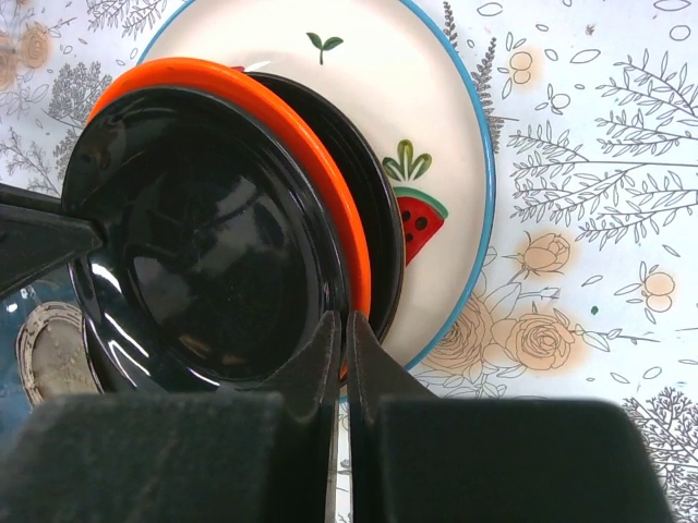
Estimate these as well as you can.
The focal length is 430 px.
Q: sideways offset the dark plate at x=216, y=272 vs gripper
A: 5.3 centimeters left.
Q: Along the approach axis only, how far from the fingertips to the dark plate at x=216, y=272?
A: 2.9 centimeters.
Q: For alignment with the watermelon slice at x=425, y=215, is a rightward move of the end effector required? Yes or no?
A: Yes.
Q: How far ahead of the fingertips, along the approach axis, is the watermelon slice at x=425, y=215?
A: 5.6 centimeters.
